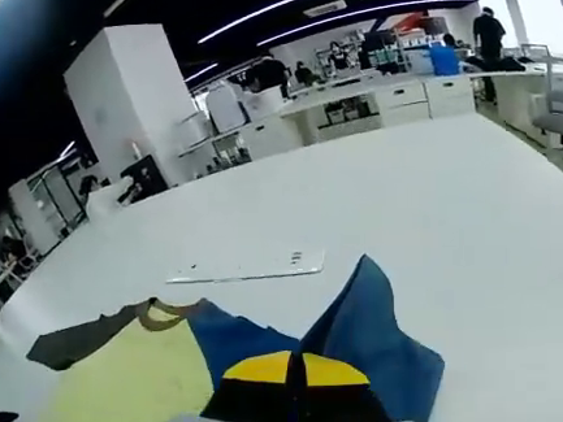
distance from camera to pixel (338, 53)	4.95 m
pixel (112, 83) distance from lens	2.20 m
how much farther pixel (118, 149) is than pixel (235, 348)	2.29 m
